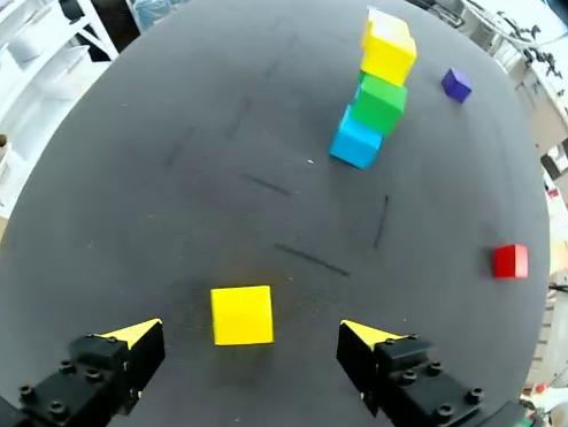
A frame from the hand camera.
- What width must the gripper clear to close on the yellow cube @ <242, 310>?
- 3.0 cm
